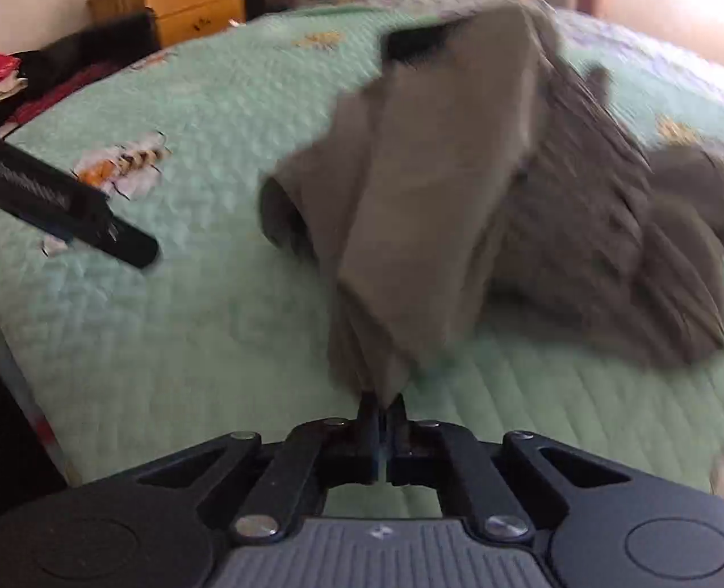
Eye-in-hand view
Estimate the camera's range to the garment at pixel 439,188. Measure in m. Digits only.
0.129
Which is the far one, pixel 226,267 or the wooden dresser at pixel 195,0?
wooden dresser at pixel 195,0
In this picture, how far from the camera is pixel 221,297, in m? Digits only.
0.221
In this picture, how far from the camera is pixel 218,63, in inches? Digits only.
22.0
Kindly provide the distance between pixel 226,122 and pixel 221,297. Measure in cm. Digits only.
24.5
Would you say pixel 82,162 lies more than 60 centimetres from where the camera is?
no
